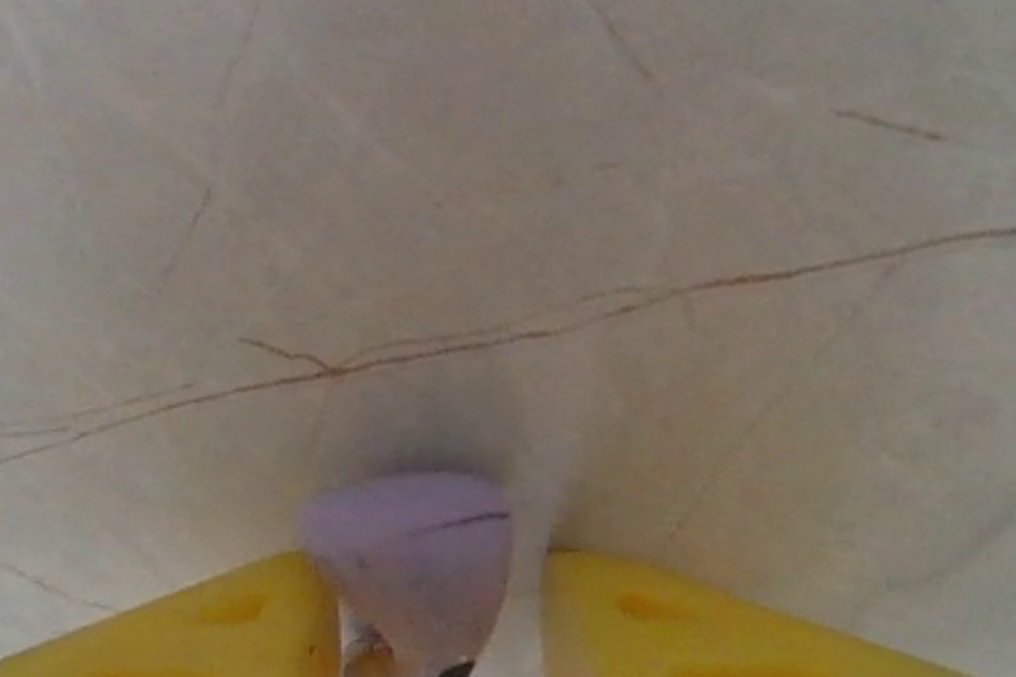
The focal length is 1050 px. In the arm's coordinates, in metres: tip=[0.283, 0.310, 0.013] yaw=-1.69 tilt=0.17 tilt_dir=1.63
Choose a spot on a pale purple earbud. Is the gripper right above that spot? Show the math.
Pale purple earbud: at (414, 569)
Where the gripper would land: (439, 606)
Gap right in the picture ~ -0.001 m
Gap up in the picture ~ 0.010 m
Picture right, in the arm's axes = (cos(yaw), sin(yaw)) = (cos(-1.69), sin(-1.69)) = (-0.119, -0.993)
Picture up, in the arm's axes = (-sin(yaw), cos(yaw)) = (0.993, -0.119)
Move = gap right * picture right + gap up * picture up = -0.001 * (-0.119, -0.993) + 0.010 * (0.993, -0.119) = (0.010, 0.000) m
Goal = tip + move = (0.283, 0.310) + (0.010, 0.000) = (0.293, 0.310) m
Length of the move = sqrt(0.010**2 + 0.000**2) = 0.010 m
Lined up (within 0.02 m)? 0.010 < 0.02, so yes
